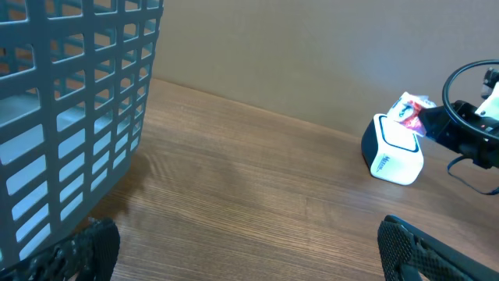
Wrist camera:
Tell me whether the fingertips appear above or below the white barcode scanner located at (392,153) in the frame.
In the frame, the fingertips are below the white barcode scanner located at (392,153).

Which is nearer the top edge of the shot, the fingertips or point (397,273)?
The fingertips are closer to the top edge than point (397,273).

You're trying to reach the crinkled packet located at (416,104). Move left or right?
I'm going with right.

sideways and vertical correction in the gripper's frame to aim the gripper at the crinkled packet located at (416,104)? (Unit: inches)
You'd move 11.1 in to the right and 2.4 in down.

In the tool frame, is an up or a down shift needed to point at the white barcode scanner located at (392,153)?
It's down in the gripper's frame.

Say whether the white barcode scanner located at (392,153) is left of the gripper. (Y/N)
N

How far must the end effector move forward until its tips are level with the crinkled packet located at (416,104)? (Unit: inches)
About 13.4 in along the axis.

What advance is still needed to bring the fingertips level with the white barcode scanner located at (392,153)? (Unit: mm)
Still 329 mm.

